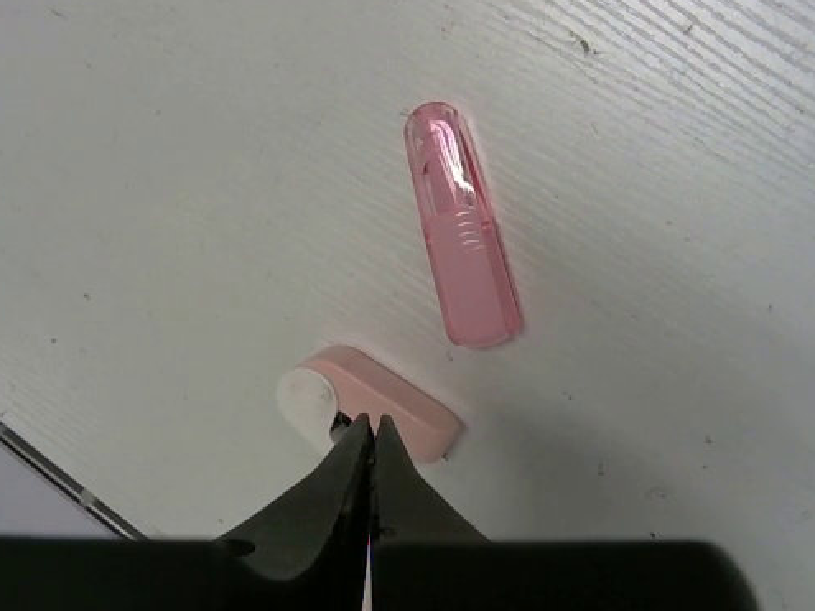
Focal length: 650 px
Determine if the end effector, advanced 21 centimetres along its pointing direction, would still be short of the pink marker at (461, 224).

no

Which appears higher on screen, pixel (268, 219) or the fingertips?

pixel (268, 219)

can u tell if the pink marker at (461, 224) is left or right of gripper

right

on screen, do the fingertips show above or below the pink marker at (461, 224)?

below

